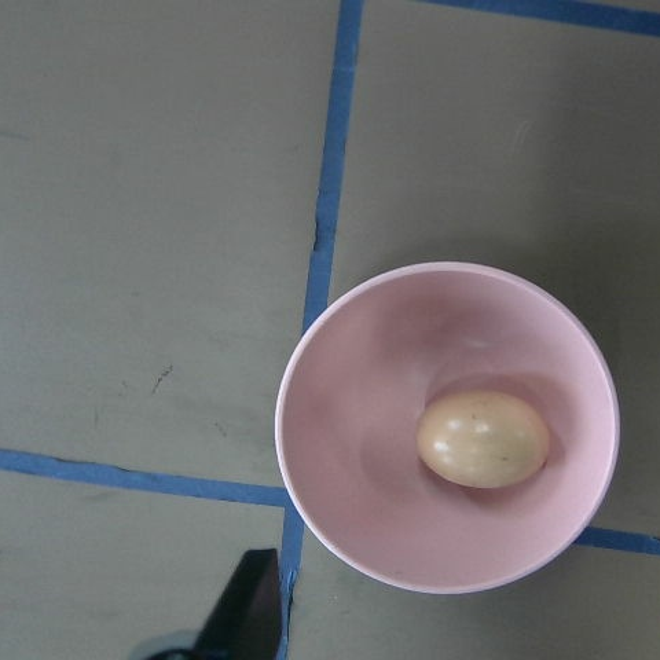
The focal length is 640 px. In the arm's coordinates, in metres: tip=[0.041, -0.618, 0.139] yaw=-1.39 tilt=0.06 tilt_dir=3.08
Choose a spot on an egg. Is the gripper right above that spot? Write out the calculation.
Egg: at (484, 439)
Where the gripper would land: (451, 425)
Gap right in the picture ≈ 0.014 m
Gap up in the picture ≈ -0.006 m
Picture right, in the arm's axes = (cos(yaw), sin(yaw)) = (cos(-1.39), sin(-1.39)) = (0.180, -0.984)
Picture up, in the arm's axes = (-sin(yaw), cos(yaw)) = (0.984, 0.180)
Move = gap right × picture right + gap up × picture up = 0.014 × (0.180, -0.984) + (-0.006) × (0.984, 0.180) = (-0.003, -0.015) m
Goal = tip + move = (0.041, -0.618) + (-0.003, -0.015) = (0.038, -0.633) m
Length of the move = √((-0.003)² + (-0.015)²) = 0.015 m
Lined up (within 0.02 m)? 0.015 < 0.02, so yes
